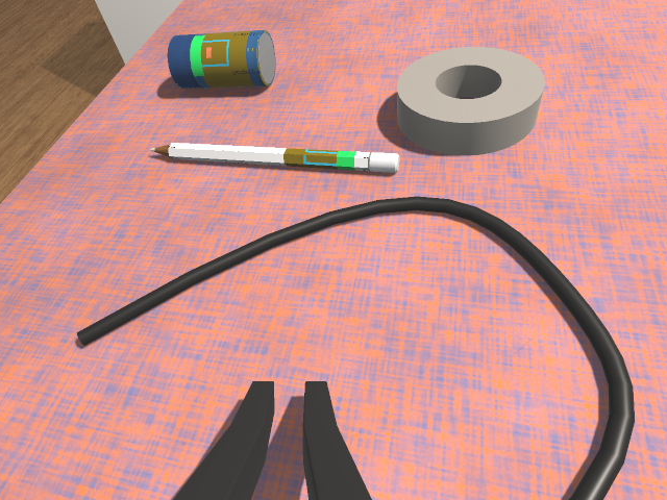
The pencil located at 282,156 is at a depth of 0.239 m.
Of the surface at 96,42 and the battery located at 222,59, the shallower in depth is the battery located at 222,59.
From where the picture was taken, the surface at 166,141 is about 0.275 m away.
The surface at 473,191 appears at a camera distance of 0.217 m.
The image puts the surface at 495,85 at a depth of 0.248 m.
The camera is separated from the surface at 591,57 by 0.275 m.
